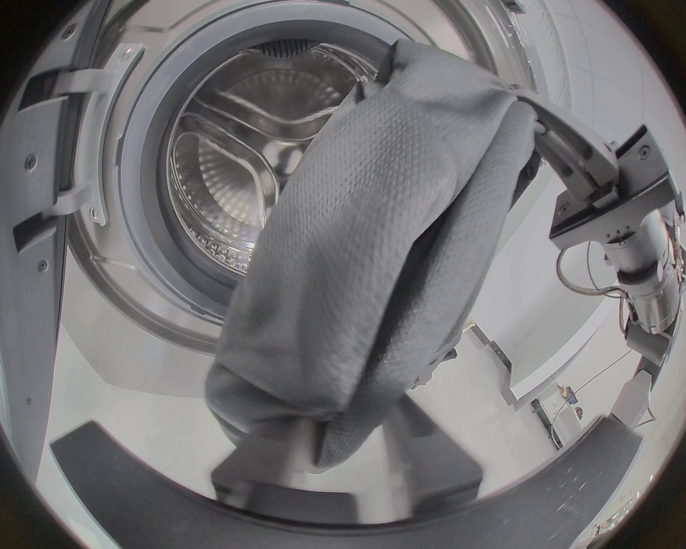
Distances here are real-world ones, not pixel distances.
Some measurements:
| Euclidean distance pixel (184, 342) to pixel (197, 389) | 18.9 cm |
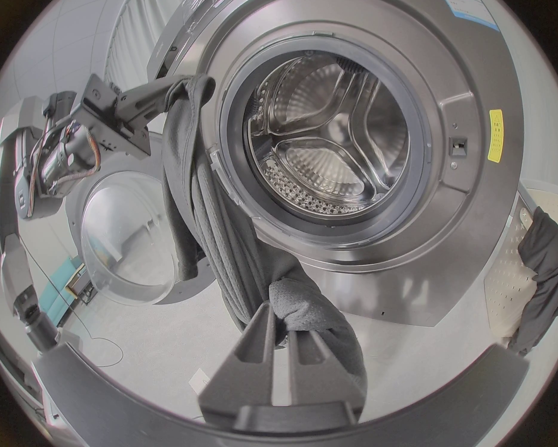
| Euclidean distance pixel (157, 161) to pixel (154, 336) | 88.9 cm |
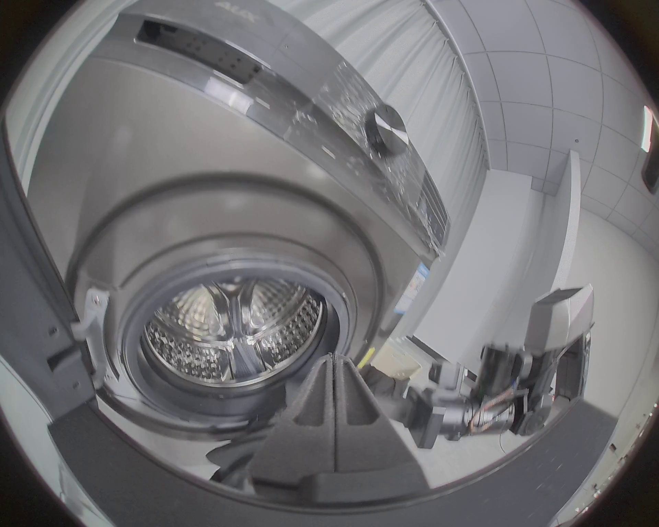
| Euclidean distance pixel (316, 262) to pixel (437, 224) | 25.9 cm |
